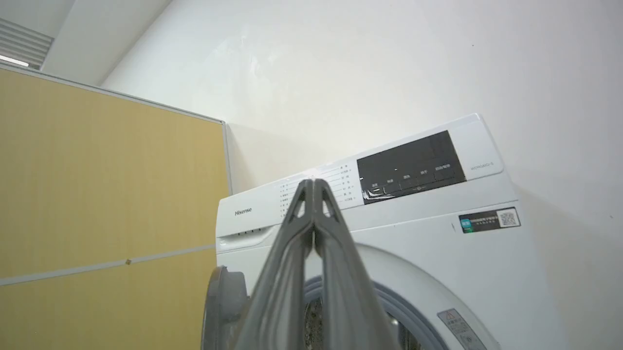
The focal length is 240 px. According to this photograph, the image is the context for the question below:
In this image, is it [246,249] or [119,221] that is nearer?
[246,249]

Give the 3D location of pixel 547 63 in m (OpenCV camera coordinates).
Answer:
(0.673, -0.314, 0.640)

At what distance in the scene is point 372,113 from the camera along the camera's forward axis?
3.039 ft

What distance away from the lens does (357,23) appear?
98.0 cm

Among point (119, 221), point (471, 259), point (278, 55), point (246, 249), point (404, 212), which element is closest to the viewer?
point (471, 259)

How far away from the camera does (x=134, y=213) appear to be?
0.913 m

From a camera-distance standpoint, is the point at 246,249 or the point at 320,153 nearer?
the point at 246,249

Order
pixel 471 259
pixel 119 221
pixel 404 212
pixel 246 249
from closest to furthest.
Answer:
pixel 471 259 → pixel 404 212 → pixel 246 249 → pixel 119 221

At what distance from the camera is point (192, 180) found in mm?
1138

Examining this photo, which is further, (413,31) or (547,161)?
(413,31)

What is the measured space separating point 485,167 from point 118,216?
1110 millimetres

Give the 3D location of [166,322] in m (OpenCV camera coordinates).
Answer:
(-0.550, 0.568, 0.899)

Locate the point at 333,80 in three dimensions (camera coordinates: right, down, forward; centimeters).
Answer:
(10.0, -40.4, 102.4)

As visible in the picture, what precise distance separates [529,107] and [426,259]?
64.3cm

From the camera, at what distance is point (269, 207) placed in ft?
1.806

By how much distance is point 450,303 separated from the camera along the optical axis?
331 millimetres

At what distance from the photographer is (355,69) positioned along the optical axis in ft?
3.207

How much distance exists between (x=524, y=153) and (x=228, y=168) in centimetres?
125.3

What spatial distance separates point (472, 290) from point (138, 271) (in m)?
1.043

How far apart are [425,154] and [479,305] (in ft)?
0.721

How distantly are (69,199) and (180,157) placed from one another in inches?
17.36

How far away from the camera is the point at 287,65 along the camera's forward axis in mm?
1140

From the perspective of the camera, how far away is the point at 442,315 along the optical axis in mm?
336
